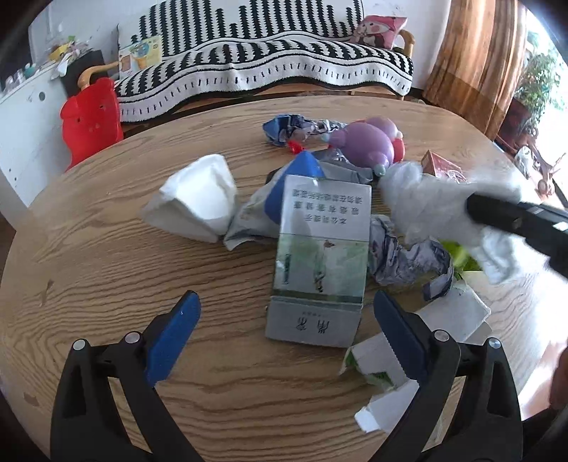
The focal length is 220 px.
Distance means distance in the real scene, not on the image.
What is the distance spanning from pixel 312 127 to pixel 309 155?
9.5 centimetres

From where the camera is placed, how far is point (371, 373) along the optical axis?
0.09 meters

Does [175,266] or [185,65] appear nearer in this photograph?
[175,266]

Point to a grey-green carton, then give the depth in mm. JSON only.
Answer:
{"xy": [320, 256], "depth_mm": 127}

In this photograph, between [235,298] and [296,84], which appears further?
[296,84]

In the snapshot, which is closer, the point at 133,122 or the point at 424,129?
the point at 424,129

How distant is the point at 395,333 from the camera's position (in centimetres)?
8.1

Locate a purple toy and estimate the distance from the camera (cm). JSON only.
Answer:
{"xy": [366, 146], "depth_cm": 16.0}

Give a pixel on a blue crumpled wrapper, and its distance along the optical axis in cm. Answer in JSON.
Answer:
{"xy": [284, 128], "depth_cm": 23.4}

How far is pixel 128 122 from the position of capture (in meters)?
0.69

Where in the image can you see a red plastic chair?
(92, 117)

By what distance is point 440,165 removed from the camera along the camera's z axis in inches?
7.84

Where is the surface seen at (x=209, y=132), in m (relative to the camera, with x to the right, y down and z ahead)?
(-0.110, -0.142, 0.281)

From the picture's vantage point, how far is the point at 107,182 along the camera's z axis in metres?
0.23

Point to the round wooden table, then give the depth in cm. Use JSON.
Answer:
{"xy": [107, 270], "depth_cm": 15.8}

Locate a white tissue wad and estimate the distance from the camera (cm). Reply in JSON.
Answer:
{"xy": [199, 199], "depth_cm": 13.4}

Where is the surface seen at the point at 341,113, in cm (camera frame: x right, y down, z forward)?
(9.1, -18.8, 30.8)

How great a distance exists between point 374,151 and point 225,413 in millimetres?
222

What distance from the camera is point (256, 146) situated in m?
0.25

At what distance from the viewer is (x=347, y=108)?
32.4 cm

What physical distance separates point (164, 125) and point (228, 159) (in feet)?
0.63

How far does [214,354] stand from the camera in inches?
4.93

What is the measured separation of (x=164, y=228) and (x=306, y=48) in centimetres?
94.3
